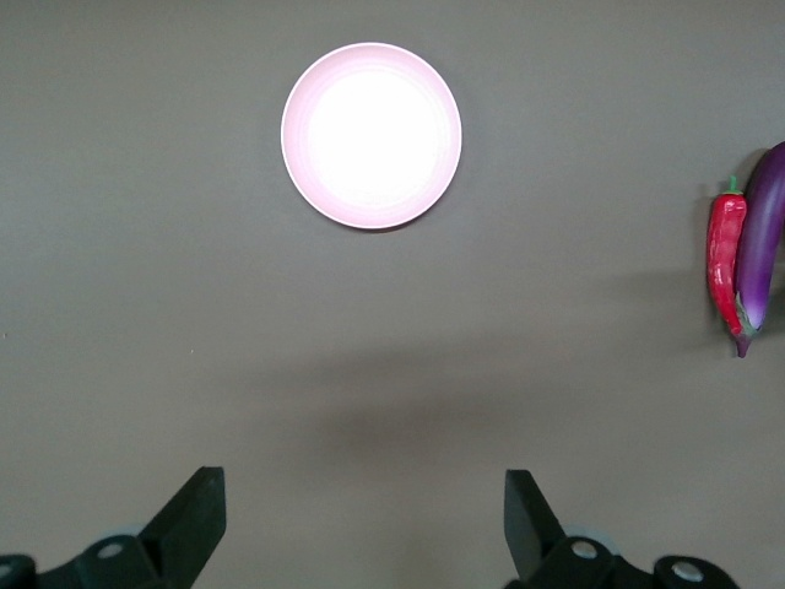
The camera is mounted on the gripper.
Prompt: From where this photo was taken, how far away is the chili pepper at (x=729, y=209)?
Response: Approx. 53.5 centimeters

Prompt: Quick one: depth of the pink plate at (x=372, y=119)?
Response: Approx. 52.9 centimeters

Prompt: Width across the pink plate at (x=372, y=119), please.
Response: Approx. 19.7 centimeters

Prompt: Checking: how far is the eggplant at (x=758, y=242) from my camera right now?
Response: Approx. 52.9 centimeters

